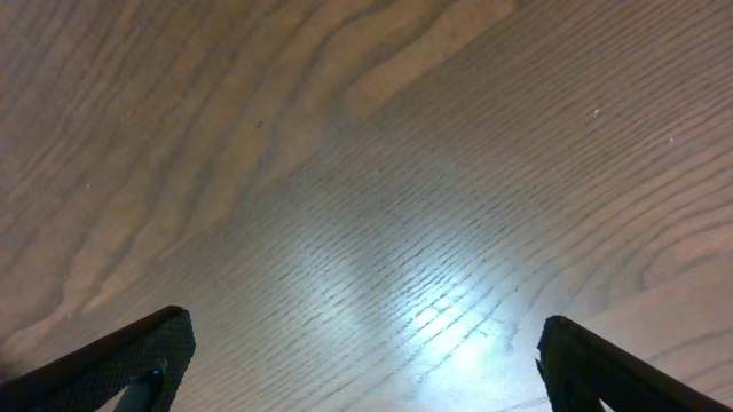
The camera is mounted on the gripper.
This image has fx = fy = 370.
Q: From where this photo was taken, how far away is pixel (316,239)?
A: I'd say 22.0 cm.
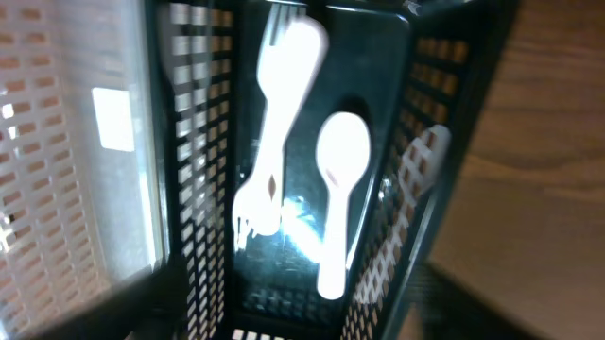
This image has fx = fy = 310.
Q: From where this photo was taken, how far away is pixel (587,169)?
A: I'd say 19.6 cm.
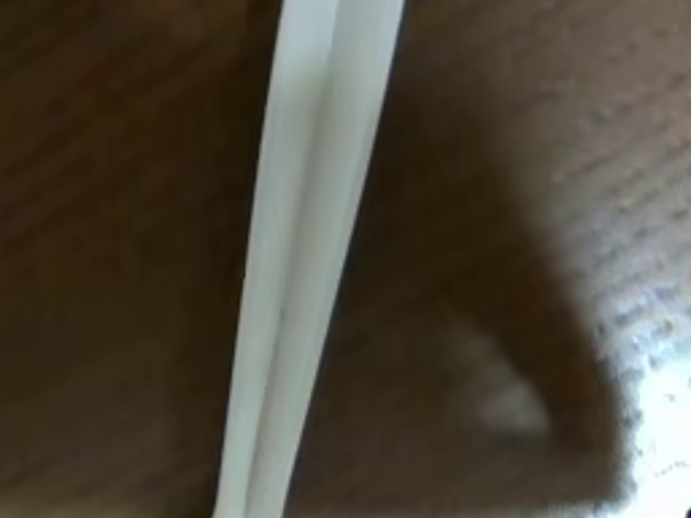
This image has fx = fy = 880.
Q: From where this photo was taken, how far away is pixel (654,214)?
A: I'd say 10.1 cm.
